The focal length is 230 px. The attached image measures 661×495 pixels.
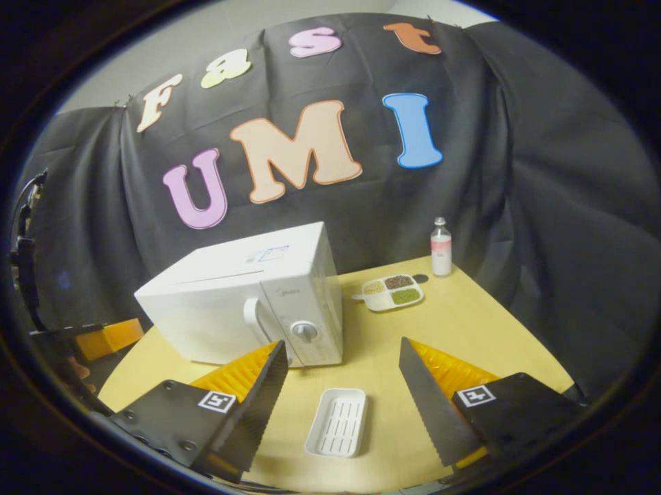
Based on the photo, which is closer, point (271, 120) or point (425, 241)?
point (271, 120)

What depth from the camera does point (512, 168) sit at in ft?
1.75

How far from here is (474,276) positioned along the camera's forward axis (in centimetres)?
70.3

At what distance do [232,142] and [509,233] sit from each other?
3.363 feet

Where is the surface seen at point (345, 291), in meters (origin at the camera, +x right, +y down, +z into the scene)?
(0.042, 0.143, 0.619)

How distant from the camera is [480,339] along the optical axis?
1.022ft

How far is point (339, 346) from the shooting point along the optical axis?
0.36 meters

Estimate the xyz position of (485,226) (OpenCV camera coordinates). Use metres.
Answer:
(0.546, -0.090, 0.636)

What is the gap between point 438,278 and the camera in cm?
54.8

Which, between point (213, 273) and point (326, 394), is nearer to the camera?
point (326, 394)

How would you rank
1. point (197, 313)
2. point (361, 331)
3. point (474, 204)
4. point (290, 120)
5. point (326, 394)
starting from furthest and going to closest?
point (474, 204) → point (290, 120) → point (361, 331) → point (197, 313) → point (326, 394)

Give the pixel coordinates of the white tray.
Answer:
(337, 421)

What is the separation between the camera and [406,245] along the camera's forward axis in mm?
671

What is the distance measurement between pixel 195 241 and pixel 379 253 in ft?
2.16

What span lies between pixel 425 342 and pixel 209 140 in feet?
2.88

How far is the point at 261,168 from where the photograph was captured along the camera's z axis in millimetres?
601

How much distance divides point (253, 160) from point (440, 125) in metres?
0.60

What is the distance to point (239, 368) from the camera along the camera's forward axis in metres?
0.10
